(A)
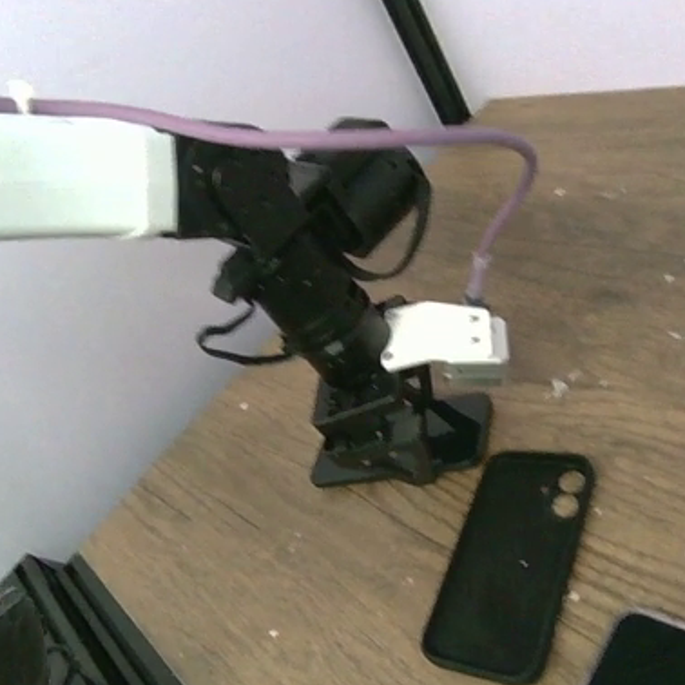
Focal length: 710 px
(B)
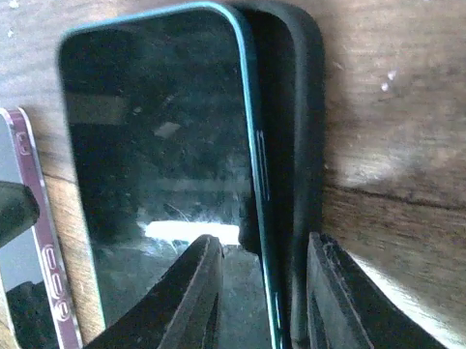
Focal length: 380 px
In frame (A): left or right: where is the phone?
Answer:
Right
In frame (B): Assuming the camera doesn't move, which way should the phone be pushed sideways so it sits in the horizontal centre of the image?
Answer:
Right
